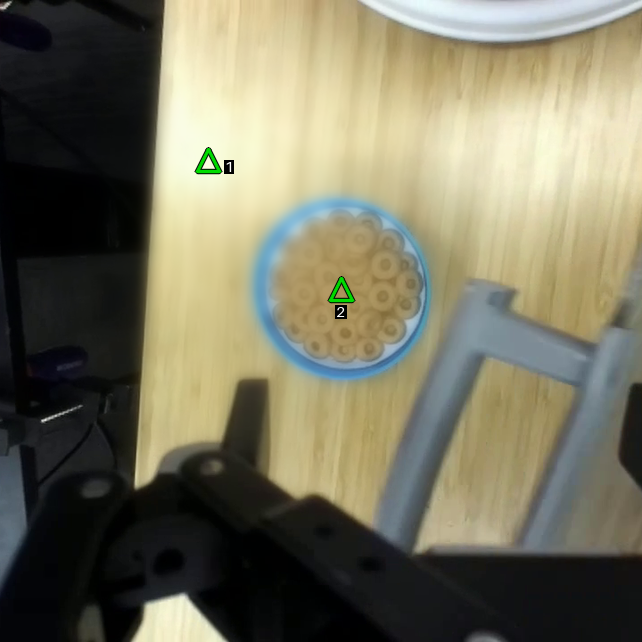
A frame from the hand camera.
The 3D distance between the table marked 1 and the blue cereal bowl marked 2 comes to 12.8 cm.
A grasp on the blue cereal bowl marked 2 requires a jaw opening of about 9.9 cm.
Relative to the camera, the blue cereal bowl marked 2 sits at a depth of 35.8 cm.
